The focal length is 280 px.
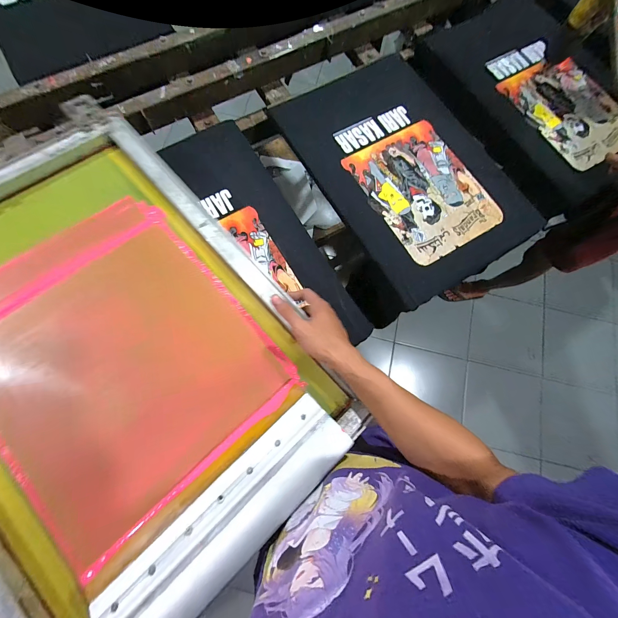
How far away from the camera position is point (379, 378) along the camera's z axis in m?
0.377

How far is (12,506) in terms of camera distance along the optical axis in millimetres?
359

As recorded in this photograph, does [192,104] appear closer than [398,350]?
Yes

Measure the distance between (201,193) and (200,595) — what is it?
2.187 ft

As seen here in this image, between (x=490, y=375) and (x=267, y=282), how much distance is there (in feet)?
4.847

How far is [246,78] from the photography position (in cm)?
67.5

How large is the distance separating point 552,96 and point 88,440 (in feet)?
4.125

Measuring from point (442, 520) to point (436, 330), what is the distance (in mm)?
1482

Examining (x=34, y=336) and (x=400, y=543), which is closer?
(x=400, y=543)

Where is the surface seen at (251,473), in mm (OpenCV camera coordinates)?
(-77, 220, 373)

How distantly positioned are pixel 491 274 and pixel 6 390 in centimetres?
163.7

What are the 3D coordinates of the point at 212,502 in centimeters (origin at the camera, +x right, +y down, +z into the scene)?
(-12.4, 25.0, 36.0)

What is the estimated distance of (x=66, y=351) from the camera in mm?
446

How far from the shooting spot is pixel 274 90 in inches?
27.40

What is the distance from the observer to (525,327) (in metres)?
1.531

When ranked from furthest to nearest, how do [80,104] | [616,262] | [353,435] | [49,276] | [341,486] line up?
[616,262]
[80,104]
[49,276]
[353,435]
[341,486]

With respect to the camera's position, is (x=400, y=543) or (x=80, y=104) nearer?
(x=400, y=543)

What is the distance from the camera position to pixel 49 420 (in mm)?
404

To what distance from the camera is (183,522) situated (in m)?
0.352

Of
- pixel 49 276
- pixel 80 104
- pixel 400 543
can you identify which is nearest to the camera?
pixel 400 543

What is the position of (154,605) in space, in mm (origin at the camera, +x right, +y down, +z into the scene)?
(-172, 329, 310)

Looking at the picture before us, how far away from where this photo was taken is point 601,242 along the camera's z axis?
807 millimetres

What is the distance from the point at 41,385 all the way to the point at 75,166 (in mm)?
387
